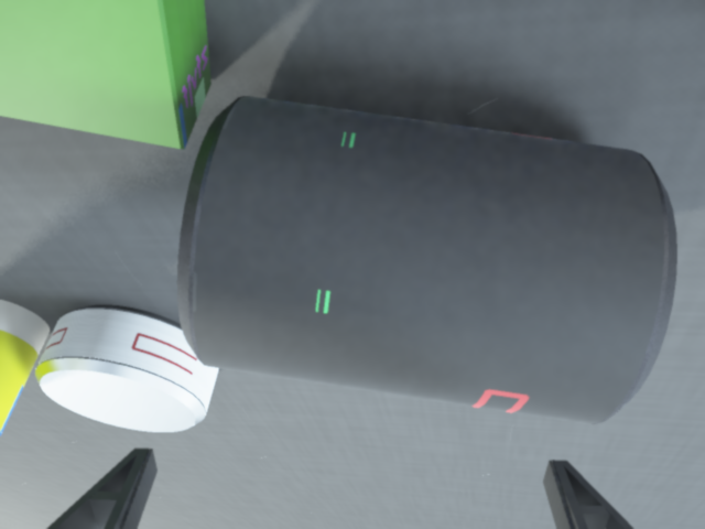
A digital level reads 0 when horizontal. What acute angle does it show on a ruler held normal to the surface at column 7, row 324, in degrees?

0

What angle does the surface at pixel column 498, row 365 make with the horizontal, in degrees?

18

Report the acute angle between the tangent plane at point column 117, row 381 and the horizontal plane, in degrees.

1

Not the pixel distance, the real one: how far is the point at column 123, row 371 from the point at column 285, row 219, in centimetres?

17.9

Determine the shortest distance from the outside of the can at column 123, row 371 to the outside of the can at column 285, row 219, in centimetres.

10.4

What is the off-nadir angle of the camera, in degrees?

56

